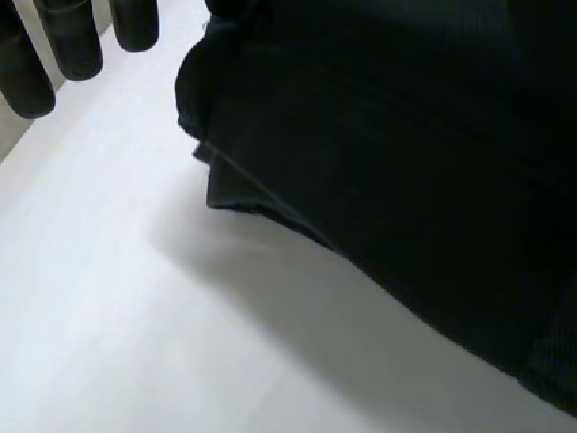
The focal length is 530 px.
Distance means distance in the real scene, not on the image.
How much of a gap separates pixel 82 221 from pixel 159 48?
17.4 cm

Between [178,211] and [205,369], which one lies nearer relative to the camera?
[205,369]

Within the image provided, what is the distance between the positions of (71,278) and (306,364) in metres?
0.174

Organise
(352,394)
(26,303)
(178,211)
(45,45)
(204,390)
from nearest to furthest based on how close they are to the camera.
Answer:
(352,394) → (204,390) → (178,211) → (26,303) → (45,45)

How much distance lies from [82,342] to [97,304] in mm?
20

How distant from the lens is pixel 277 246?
204mm

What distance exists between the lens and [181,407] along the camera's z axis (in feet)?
0.599

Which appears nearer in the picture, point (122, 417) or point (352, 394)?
point (352, 394)

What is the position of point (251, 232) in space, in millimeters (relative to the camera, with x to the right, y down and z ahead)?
(-15, 7, 217)

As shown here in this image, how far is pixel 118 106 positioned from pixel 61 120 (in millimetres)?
130

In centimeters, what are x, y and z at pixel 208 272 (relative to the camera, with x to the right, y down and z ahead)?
(-3.3, 2.3, 21.7)

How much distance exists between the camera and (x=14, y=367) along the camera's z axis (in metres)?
0.270

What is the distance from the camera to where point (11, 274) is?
347 millimetres

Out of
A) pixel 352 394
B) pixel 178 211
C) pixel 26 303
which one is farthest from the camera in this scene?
pixel 26 303

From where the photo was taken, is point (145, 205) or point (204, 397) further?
point (145, 205)

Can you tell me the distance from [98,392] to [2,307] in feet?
0.514

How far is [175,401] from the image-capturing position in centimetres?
18.6

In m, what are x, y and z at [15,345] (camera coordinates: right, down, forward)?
(-0.153, 0.072, 0.283)

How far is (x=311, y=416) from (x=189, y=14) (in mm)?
356

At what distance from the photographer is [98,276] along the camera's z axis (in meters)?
0.268

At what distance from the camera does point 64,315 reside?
10.50 inches

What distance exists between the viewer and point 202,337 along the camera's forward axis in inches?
7.78

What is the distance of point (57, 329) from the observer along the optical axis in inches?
10.41
